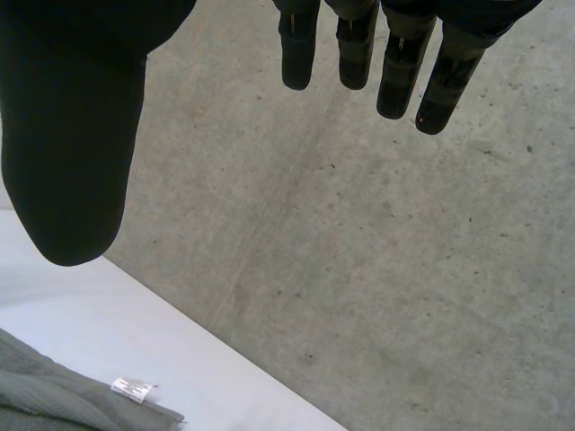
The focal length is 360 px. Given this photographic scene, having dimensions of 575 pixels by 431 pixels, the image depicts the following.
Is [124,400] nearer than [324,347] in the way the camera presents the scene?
Yes

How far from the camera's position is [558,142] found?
58.2cm

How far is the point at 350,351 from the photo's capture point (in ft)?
2.181

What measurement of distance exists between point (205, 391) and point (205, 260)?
271mm

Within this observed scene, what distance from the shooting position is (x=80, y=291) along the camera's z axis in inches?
26.44

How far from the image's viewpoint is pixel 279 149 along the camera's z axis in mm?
731

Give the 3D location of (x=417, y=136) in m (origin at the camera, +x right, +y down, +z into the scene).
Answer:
(0.245, -0.140, 0.652)

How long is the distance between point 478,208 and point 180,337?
599 mm

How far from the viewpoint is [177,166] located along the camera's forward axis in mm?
802

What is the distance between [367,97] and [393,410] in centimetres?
58.5

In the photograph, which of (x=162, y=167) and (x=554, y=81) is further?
(x=162, y=167)

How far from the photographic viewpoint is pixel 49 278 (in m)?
0.663

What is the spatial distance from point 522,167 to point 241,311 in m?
0.585

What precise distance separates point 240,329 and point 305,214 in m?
0.275

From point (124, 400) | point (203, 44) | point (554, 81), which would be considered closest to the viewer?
point (124, 400)

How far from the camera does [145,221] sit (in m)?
0.818

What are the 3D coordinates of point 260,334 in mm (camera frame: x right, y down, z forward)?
(-49, 248, 719)

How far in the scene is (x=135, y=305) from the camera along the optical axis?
28.06 inches

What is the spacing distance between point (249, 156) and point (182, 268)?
0.285 metres

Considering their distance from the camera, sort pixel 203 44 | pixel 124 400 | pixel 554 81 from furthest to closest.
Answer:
pixel 203 44 > pixel 554 81 > pixel 124 400

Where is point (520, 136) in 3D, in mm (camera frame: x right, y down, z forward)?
(405, -131, 600)

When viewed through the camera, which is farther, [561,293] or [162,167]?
[162,167]

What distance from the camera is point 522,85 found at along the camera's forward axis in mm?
603
